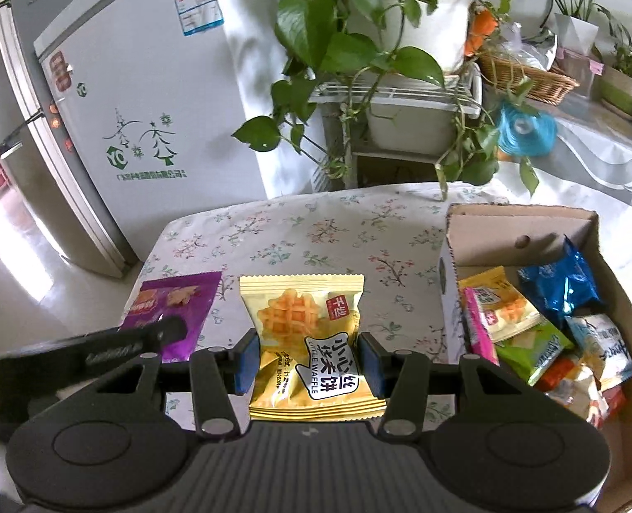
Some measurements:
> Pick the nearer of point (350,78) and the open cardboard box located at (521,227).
The open cardboard box located at (521,227).
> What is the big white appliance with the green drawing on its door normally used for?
Keeping food cold
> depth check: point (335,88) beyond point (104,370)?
Yes.
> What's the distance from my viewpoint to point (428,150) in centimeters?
60.6 centimetres.
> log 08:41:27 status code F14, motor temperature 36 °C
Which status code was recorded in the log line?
F14
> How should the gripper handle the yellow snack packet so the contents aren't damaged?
Grip it gently, without crushing it
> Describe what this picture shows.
A black two-fingered gripper is around a yellow snack packet on a flowered tablecloth, with a purple packet to the left, a cardboard box of snacks to the right, and a fridge and leafy plants behind.
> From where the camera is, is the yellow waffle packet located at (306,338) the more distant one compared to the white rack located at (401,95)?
No.
